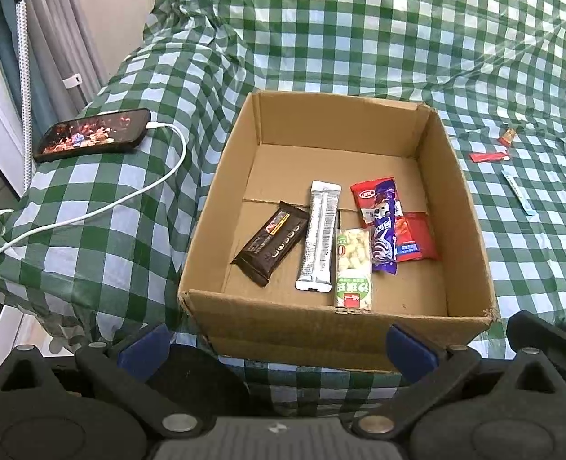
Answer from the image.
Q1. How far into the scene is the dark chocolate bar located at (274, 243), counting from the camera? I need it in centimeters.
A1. 39.4

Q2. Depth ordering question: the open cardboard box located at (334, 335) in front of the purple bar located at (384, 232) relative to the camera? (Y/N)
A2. Y

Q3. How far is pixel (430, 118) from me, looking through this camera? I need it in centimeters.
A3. 44.1

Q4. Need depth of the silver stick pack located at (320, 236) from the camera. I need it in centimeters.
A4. 39.8

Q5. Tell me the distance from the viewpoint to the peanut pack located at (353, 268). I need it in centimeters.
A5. 35.6

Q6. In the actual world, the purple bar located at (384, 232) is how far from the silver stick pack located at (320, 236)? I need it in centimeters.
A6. 7.7

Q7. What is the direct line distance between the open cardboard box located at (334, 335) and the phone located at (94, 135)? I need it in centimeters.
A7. 35.2

